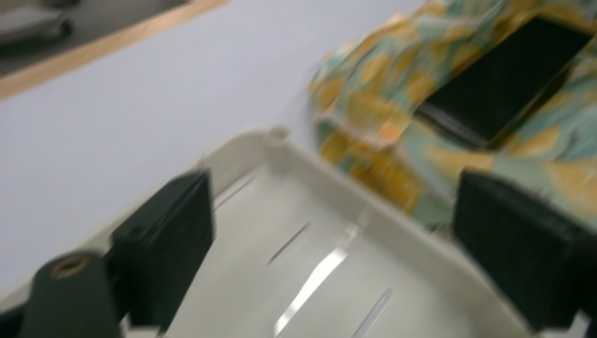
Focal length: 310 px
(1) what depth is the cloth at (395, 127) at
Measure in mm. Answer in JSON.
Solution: {"estimate_mm": 160}
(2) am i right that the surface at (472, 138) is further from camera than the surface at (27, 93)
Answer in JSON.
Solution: {"estimate": false}
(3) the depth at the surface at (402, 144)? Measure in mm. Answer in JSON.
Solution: {"estimate_mm": 160}
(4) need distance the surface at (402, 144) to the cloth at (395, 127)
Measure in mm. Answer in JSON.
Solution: {"estimate_mm": 10}
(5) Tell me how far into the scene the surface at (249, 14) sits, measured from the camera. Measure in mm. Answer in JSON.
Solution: {"estimate_mm": 383}
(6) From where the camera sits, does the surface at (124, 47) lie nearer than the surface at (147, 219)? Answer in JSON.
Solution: {"estimate": false}
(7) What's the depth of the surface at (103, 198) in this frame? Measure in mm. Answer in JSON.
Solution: {"estimate_mm": 224}
